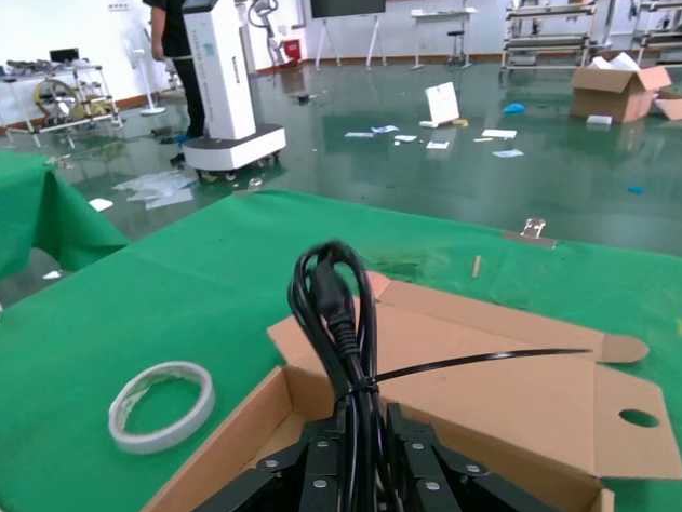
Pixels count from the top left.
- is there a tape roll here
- yep
